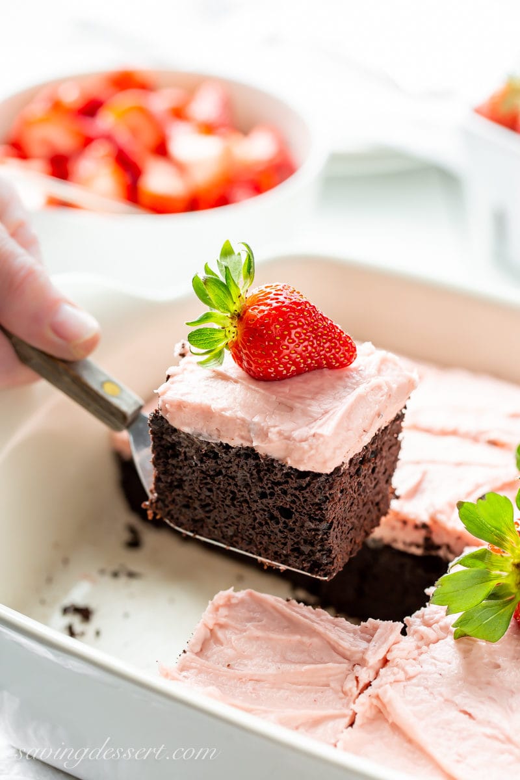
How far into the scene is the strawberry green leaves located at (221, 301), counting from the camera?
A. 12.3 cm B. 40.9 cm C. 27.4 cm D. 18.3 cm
B. 40.9 cm

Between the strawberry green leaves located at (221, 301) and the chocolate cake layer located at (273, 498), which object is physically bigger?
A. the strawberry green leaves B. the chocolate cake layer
B. the chocolate cake layer

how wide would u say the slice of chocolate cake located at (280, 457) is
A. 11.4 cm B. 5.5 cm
B. 5.5 cm

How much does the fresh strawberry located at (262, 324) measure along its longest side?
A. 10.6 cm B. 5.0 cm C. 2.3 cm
B. 5.0 cm

